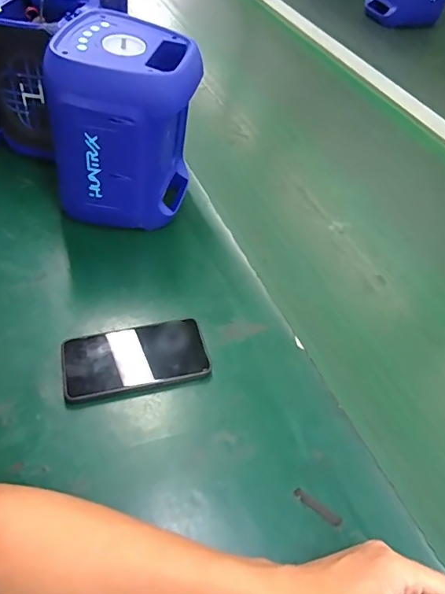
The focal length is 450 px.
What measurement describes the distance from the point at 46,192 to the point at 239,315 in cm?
36.4

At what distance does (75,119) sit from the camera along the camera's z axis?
0.494 meters

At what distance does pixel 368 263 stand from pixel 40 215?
19.30 inches

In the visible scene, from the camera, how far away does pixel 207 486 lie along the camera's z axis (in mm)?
461

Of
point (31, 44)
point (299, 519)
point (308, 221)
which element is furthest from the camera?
point (308, 221)

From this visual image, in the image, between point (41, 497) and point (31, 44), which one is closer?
point (41, 497)

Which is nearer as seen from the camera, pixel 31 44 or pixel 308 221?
pixel 31 44

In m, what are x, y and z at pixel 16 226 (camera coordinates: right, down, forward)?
(-0.301, -0.104, 0.624)

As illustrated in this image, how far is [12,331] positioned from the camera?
0.527 meters

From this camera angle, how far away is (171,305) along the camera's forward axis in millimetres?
581

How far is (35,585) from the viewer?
1.147 feet

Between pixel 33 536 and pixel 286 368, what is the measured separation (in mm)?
311

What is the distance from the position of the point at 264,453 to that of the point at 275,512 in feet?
0.181

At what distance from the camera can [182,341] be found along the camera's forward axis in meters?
0.535

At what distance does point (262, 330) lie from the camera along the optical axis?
573mm

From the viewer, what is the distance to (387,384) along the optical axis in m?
0.620

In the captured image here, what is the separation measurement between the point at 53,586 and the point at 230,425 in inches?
8.59

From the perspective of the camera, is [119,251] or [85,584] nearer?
[85,584]

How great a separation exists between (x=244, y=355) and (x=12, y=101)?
1.696ft

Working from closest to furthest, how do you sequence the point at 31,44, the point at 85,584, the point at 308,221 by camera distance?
the point at 85,584 < the point at 31,44 < the point at 308,221

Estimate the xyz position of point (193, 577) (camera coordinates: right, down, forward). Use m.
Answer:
(-0.024, 0.214, 0.367)

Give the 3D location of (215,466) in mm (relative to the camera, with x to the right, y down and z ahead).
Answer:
(-9, 169, 473)

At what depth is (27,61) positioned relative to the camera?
0.606 meters
